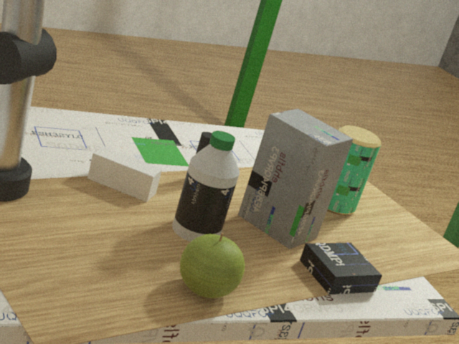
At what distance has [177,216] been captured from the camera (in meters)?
1.024

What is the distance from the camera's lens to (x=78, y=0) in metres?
3.573

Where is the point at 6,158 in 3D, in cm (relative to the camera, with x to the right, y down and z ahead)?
(-26.9, -1.6, 97.0)

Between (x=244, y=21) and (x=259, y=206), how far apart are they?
307.5cm

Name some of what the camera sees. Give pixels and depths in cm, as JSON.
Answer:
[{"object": "box", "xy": [294, 177], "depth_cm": 104.4}]

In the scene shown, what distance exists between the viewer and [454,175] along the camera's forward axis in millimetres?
3290

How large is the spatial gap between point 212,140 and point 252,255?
161 millimetres

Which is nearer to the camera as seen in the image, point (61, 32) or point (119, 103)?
point (119, 103)

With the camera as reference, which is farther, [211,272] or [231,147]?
[231,147]

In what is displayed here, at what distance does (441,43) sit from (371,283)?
4.051 m

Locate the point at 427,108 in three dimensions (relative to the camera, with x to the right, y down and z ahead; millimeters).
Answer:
(997, -319, 4038)

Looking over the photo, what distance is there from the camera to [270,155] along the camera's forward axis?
106.4cm

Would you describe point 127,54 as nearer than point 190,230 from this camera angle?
No

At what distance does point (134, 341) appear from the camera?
33.64 inches

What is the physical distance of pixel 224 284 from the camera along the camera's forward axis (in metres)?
0.886

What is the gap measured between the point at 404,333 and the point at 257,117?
229.9 centimetres

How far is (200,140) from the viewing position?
114.5 centimetres

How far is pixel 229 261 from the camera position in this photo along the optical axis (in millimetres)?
886
